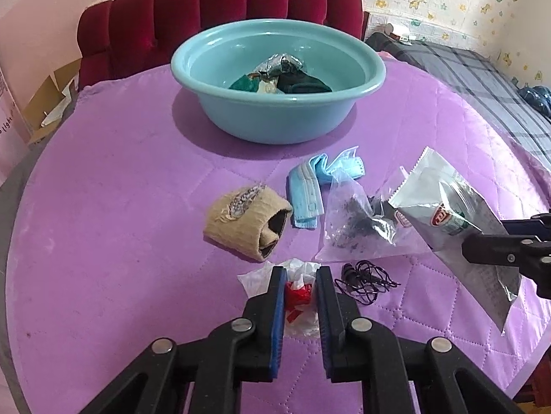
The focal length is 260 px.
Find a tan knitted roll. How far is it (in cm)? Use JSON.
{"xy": [246, 223], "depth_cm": 19.8}
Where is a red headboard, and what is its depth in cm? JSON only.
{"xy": [219, 12], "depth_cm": 76.4}
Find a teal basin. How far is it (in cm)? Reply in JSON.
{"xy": [278, 120], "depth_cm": 24.9}
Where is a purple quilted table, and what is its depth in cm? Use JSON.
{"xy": [113, 274], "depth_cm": 19.6}
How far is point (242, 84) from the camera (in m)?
0.323
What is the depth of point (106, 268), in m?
0.197
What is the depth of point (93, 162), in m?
0.260
